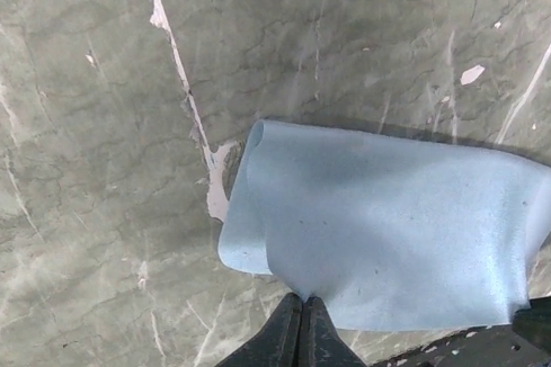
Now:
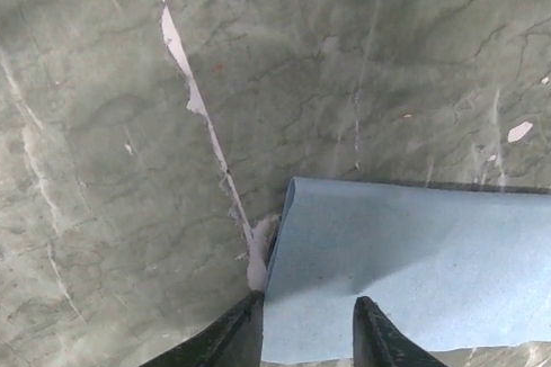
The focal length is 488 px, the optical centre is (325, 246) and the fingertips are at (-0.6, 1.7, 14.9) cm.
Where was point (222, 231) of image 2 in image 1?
[183, 153]
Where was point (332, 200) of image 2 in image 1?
[298, 144]
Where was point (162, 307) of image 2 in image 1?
[122, 229]
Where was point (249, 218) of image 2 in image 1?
[210, 142]
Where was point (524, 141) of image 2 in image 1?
[476, 84]
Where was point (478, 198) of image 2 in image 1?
[433, 149]
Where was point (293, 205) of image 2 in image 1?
[260, 144]
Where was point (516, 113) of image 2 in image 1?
[469, 55]
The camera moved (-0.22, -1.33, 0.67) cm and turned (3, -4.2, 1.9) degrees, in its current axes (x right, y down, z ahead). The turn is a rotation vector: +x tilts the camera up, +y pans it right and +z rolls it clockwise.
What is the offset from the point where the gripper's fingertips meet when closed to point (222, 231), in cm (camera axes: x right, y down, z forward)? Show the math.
Same point in image 1: (183, 153)
Lens distortion: small
With the camera's turn undone = (183, 153) rotated by (-3, 4.2, -1.9) degrees = (220, 185)
Disparity in y = 185 − 231 = -46 px
Pixels from centre = 185 − 246 = -61 px
Depth = (focal length × move down − pixels from centre × move ahead) ÷ disparity = (488 × (-1.33) − (-61) × 0.67) ÷ (-46) = (-649.04 − (-40.87)) ÷ (-46) = -608.17 ÷ (-46) = 13.2 cm
Right of the camera = (x − centre x) × depth ÷ focal length = (222 − 325) × 13.2 ÷ 488 = -2.8 cm
Down from the camera = (y − centre y) × depth ÷ focal length = (231 − 246) × 13.2 ÷ 488 = -0.4 cm
Offset = (right, down, depth) − fingertips = (-2.8, -0.4, 13.2) − (-0.6, 1.7, 14.9) = (-2.2, -2.1, -1.7) cm
Between the fingers? no
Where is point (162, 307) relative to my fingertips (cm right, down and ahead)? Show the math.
Same point in image 1: (122, 229)
Lens distortion: small
With the camera's turn undone = (122, 229) rotated by (-3, 4.2, -1.9) degrees = (163, 261)
Disparity in y = 261 − 307 = -46 px
Pixels from centre = 261 − 246 = 15 px
Depth = (focal length × move down − pixels from centre × move ahead) ÷ disparity = (488 × (-1.33) − 15 × 0.67) ÷ (-46) = (-649.04 − 10.05) ÷ (-46) = -659.09 ÷ (-46) = 14.3 cm
Right of the camera = (x − centre x) × depth ÷ focal length = (162 − 325) × 14.3 ÷ 488 = -4.8 cm
Down from the camera = (y − centre y) × depth ÷ focal length = (307 − 246) × 14.3 ÷ 488 = 1.8 cm
Offset = (right, down, depth) − fingertips = (-4.8, 1.8, 14.3) − (-0.6, 1.7, 14.9) = (-4.2, 0.1, -0.6) cm
Between the fingers? maybe
